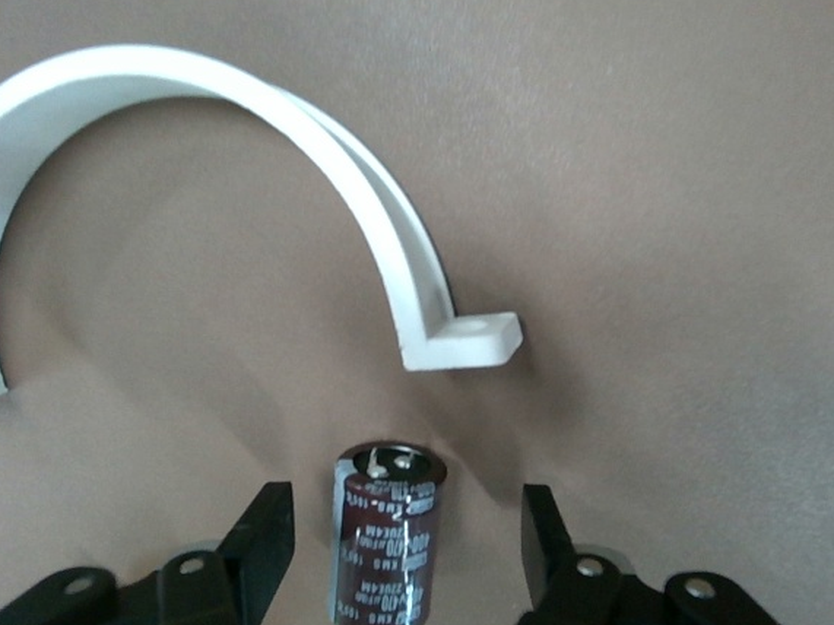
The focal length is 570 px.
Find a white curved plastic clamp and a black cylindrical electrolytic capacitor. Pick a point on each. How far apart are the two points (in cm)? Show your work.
White curved plastic clamp: at (409, 273), depth ≈ 13.3 cm
Black cylindrical electrolytic capacitor: at (384, 542), depth ≈ 14.5 cm
Difference across the image ≈ 6.9 cm
Depth difference = 14.5 - 13.3 = 1.2 cm
Distance = √(difference across the image² + depth difference²) = √(6.9² + 1.2²) = 7.0 cm
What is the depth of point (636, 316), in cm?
15.0
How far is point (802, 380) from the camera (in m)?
0.146
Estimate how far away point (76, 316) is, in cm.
18.2
